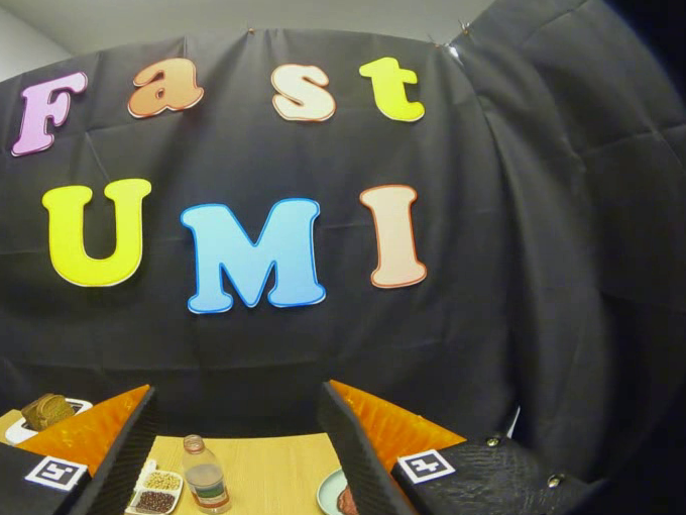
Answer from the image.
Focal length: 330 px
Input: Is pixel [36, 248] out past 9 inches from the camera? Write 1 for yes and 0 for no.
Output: 1
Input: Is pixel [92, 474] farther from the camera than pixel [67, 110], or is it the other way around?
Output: pixel [67, 110]
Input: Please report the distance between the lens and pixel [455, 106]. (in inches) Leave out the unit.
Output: 40.1
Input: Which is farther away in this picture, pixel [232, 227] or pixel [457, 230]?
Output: pixel [457, 230]
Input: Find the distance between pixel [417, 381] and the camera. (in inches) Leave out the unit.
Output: 34.2
